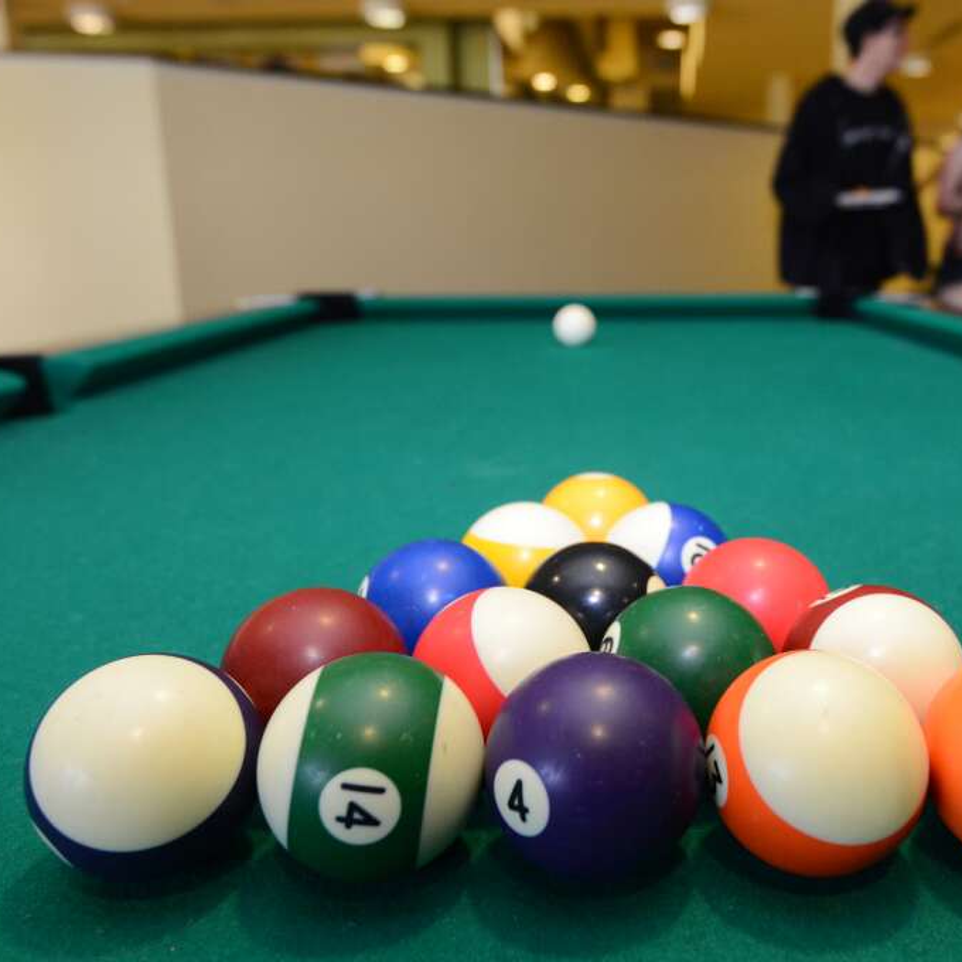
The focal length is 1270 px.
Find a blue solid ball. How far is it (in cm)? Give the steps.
Position in the image: (425, 583)
Endpoints: (371, 603), (485, 560)
Apparent size = sqrt((485 - 371)^2 + (603 - 560)^2) = 122 px
Actual size: about 4.6 cm
Depth = focal length * actual size / apparent size = 1270 * 4.6 / 122 = 47.9 cm
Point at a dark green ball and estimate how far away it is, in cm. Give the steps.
Position in the image: (691, 642)
Endpoints: (614, 621), (774, 654)
Apparent size = sqrt((774 - 614)^2 + (654 - 621)^2) = 163 px
Actual size: about 5.2 cm
Depth = focal length * actual size / apparent size = 1270 * 5.2 / 163 = 40.5 cm
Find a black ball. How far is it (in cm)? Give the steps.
Position in the image: (593, 584)
Endpoints: (525, 583), (664, 584)
Apparent size = sqrt((664 - 525)^2 + (584 - 583)^2) = 139 px
Actual size: about 5.1 cm
Depth = focal length * actual size / apparent size = 1270 * 5.1 / 139 = 46.6 cm
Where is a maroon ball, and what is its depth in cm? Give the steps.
Position in the image: (302, 641)
Endpoints: (222, 669), (382, 611)
Apparent size = sqrt((382 - 222)^2 + (669 - 611)^2) = 170 px
Actual size: about 5.5 cm
Depth = focal length * actual size / apparent size = 1270 * 5.5 / 170 = 41.1 cm
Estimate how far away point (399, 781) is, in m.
0.34
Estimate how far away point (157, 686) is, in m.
0.36
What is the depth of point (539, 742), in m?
0.34
